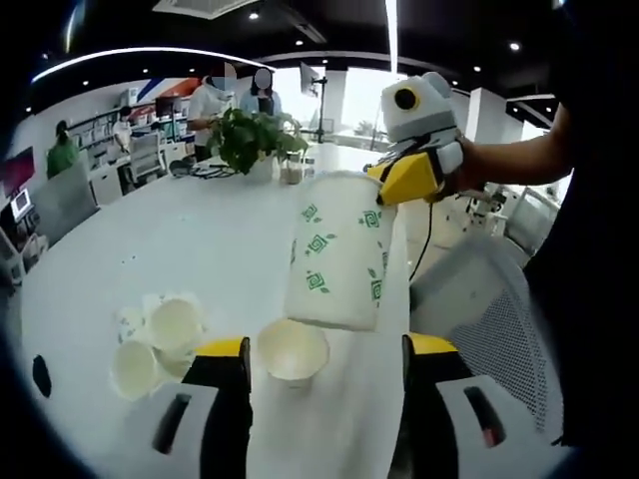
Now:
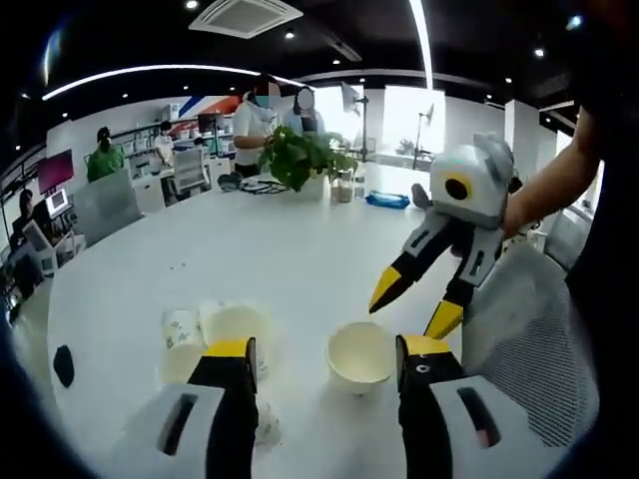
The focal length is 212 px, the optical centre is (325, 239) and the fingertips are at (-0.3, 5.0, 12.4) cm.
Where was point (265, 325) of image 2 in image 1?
[199, 317]
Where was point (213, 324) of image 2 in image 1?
[154, 319]
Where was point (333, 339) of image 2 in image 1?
[264, 332]
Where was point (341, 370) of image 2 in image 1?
[270, 364]
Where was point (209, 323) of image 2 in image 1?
[151, 318]
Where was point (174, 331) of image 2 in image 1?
[122, 328]
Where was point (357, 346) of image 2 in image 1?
[287, 341]
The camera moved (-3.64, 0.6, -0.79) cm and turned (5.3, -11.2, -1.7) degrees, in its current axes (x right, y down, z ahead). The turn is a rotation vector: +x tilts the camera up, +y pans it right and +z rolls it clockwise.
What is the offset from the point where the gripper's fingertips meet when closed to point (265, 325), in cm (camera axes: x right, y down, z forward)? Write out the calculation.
Match in image 1: (199, 317)
Lens distortion: too large to triangulate
Depth: about 21.7 cm
Right of the camera: about -6.6 cm
Down from the camera: about 9.7 cm
From the fingertips = (right, down, depth) - fingertips = (-6.6, 9.7, 21.7) - (-0.3, 5.0, 12.4) = (-6.3, 4.7, 9.3) cm
Between the fingers? no
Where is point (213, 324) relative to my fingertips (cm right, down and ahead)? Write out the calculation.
Match in image 1: (154, 319)
Lens distortion: too large to triangulate
Depth: about 20.4 cm
Right of the camera: about -12.8 cm
Down from the camera: about 9.9 cm
From the fingertips = (right, down, depth) - fingertips = (-12.8, 9.9, 20.4) - (-0.3, 5.0, 12.4) = (-12.5, 4.9, 8.0) cm
Between the fingers? no
